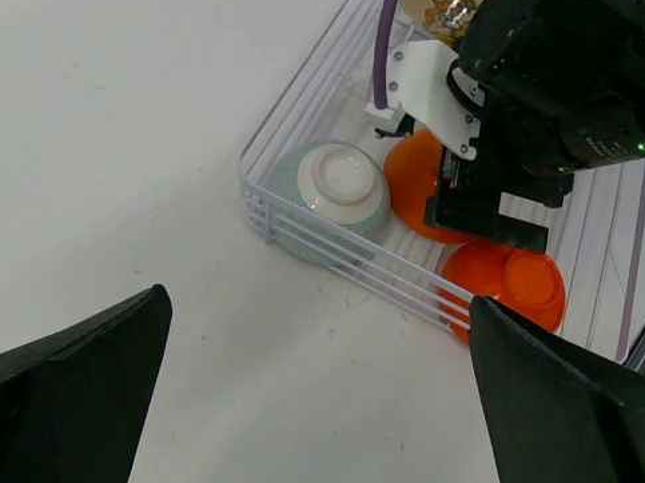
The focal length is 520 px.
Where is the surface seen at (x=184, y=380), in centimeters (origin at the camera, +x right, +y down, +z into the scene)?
(-10.3, 10.5, 39.4)

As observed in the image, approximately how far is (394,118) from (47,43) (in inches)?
13.89

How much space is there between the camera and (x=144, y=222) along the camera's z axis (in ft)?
1.428

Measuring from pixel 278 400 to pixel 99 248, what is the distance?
0.185 metres

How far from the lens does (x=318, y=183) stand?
400 millimetres

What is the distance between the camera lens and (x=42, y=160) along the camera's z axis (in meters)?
0.436

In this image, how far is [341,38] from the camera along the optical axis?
22.43 inches

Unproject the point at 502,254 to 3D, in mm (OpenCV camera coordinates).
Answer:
(147, 10, 421)

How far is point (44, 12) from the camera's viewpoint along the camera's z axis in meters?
0.492

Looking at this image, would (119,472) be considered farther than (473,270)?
No

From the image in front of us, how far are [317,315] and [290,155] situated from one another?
0.441 feet

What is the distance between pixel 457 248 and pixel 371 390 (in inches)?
6.38

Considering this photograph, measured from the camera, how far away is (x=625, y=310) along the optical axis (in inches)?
20.40

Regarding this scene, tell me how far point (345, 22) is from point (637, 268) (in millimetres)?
417

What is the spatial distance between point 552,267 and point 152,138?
0.360m

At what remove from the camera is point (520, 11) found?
221 mm

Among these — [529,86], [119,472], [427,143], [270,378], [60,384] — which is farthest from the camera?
[427,143]

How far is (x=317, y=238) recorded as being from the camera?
40.2 centimetres

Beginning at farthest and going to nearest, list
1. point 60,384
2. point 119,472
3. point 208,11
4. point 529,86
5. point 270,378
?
point 208,11
point 270,378
point 529,86
point 119,472
point 60,384

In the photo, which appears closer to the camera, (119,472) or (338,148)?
(119,472)

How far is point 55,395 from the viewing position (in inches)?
3.66

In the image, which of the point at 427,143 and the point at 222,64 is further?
the point at 222,64

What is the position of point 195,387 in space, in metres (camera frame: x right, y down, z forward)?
(-0.095, 0.109, 0.393)
